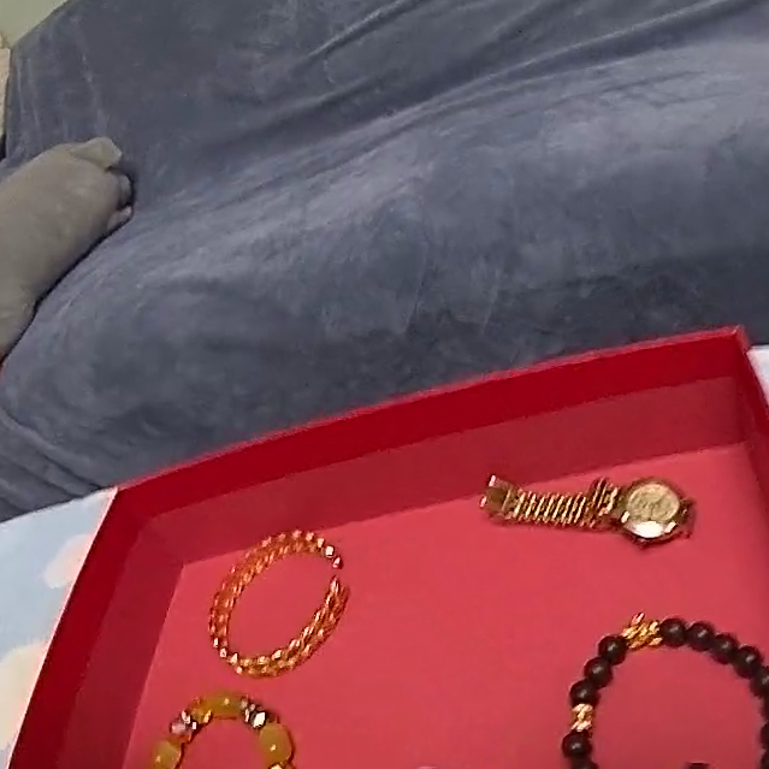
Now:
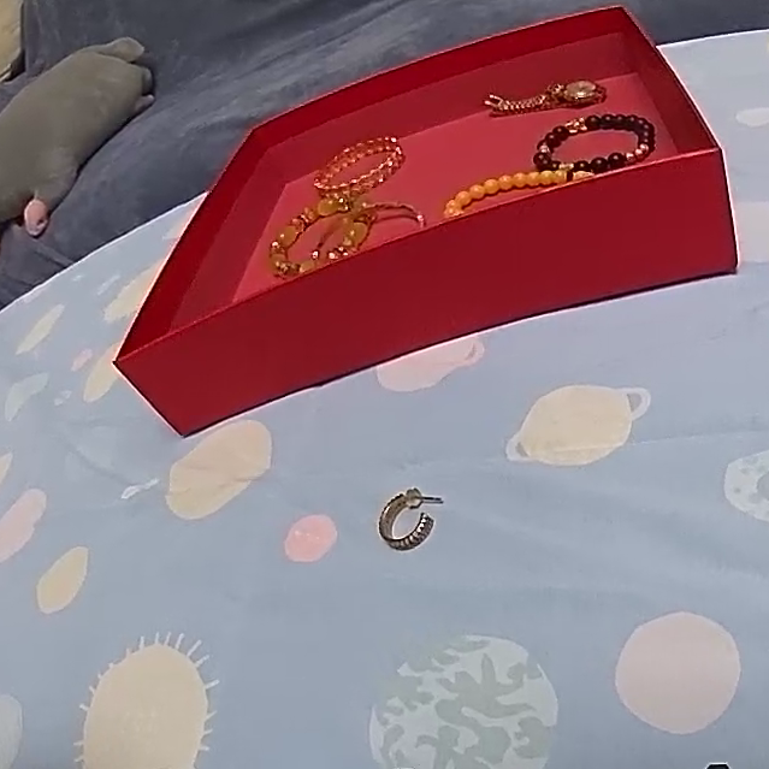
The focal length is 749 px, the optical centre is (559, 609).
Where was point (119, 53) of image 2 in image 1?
[94, 157]
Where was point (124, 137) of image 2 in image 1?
[87, 270]
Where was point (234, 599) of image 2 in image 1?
out of view
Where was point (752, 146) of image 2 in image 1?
out of view
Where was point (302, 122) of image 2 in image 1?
[189, 491]
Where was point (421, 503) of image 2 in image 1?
out of view
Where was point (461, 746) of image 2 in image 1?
out of view
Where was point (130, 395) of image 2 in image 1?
out of view
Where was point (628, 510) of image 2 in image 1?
out of view
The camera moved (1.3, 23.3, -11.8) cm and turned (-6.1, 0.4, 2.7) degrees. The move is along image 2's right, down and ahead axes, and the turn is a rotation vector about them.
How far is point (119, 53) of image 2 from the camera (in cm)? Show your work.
In image 1: (94, 157)
Lens distortion: too large to triangulate
Depth by eye ≈ 87.9 cm
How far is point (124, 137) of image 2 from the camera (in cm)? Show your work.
In image 1: (87, 270)
Lens distortion: too large to triangulate
Depth by eye ≈ 86.0 cm
